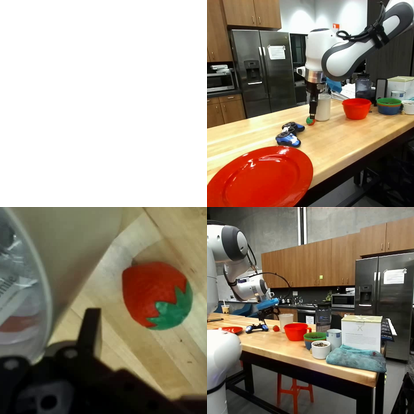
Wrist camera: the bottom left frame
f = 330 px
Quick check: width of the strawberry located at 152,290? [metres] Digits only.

0.044

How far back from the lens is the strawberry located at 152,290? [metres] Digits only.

0.198

